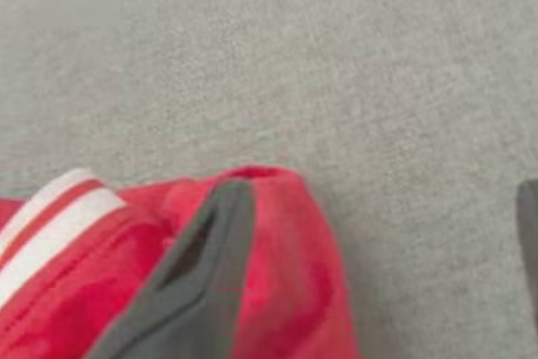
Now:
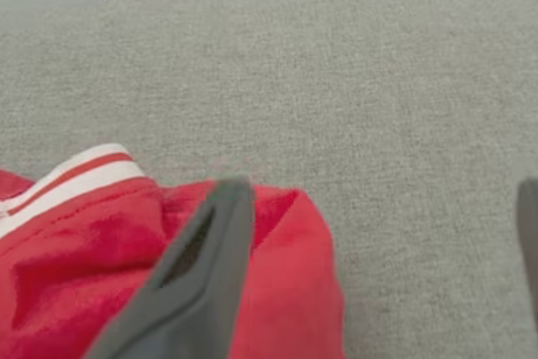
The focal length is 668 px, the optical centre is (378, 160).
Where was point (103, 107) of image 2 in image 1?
[97, 80]
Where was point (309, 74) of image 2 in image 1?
out of view
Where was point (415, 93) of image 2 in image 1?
out of view
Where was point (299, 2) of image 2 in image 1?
out of view
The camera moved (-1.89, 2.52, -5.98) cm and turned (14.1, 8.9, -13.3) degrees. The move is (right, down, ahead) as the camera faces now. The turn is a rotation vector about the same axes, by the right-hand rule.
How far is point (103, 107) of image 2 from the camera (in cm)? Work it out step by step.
Match in image 1: (97, 80)
Lens distortion: small
Corrected for the turn = (97, 80) rotated by (-14.1, -8.9, 13.3) degrees = (-21, 164)
Parallax in x = -21 - 103 = -124 px
Pixels from centre = -21 - 378 = -399 px
Depth = (focal length · move right - pixels from centre · move ahead) / parallax = (668 · (-1.89) - (-399) · (-5.98)) / (-124) = (-1262.52 - 2386.02) / (-124) = -3648.54 / (-124) = 29.4 cm
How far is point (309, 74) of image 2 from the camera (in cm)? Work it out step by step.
Match in image 1: out of view, so can't triangulate
Estimated depth ≈ 31.3 cm
